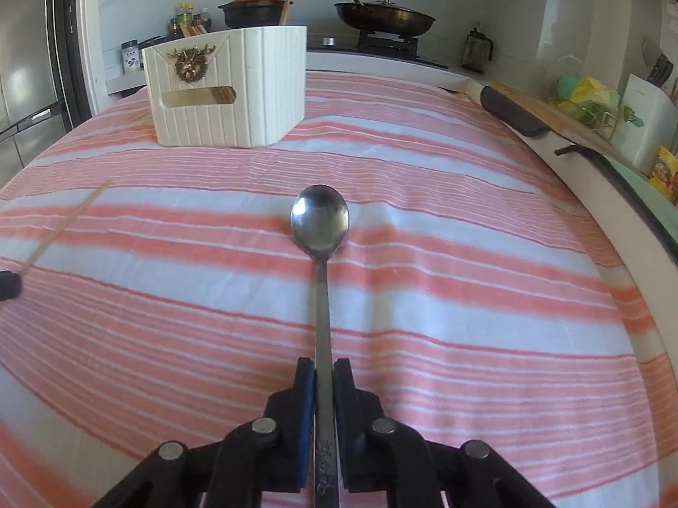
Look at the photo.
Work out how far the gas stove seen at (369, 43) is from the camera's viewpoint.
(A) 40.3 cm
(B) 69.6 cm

(B)

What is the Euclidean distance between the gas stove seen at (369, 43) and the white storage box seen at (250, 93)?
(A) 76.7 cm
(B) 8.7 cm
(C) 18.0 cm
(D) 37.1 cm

(A)

